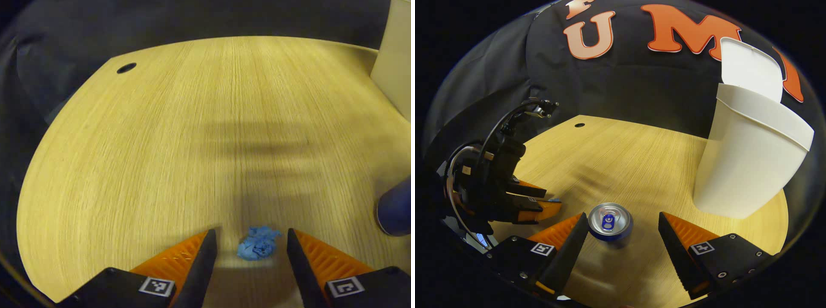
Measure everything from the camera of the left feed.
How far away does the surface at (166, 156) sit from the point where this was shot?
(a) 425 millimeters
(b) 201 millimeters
b

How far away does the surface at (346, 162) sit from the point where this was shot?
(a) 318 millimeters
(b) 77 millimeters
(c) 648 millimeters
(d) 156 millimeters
d

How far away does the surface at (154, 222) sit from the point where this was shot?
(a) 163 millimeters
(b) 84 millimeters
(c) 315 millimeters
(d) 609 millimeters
a

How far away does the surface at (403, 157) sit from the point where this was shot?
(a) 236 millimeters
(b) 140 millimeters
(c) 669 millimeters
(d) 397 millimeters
b

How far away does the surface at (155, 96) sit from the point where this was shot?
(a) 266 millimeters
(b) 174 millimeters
a

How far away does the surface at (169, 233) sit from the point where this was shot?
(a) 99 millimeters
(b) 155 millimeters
b

